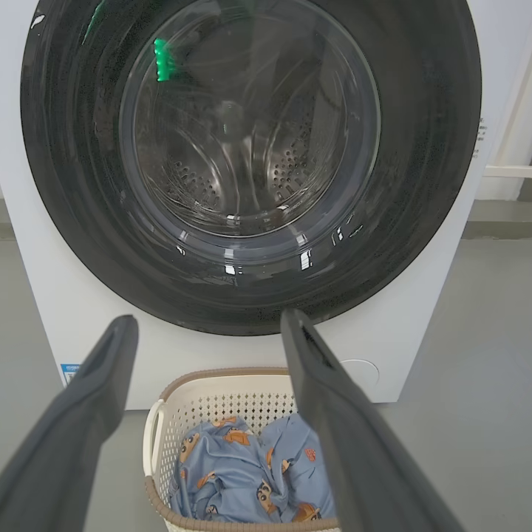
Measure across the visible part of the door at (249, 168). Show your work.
True span ≈ 48.0 cm
Edges: (30, 168), (468, 168)
Span in the image = 468 - 30 = 438 px
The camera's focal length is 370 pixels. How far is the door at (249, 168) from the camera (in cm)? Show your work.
Depth = focal length × true span / span in the image = 370 × 48.0 / 438 = 40.5 cm
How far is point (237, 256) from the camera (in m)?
0.507
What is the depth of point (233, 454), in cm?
50.0
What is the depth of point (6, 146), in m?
0.412
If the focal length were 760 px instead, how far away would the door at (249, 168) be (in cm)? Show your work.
Depth = focal length × true span / span in the image = 760 × 48.0 / 438 = 83.3 cm
